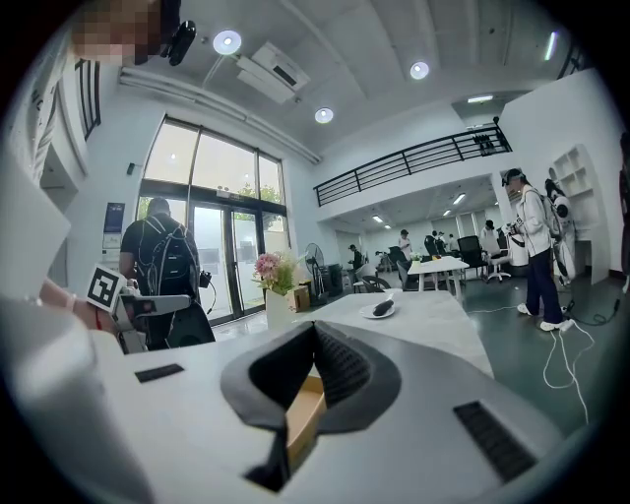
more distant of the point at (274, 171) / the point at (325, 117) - the point at (274, 171)
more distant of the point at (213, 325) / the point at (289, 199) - the point at (289, 199)
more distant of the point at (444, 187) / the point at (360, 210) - the point at (360, 210)
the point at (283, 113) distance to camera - 3.56m
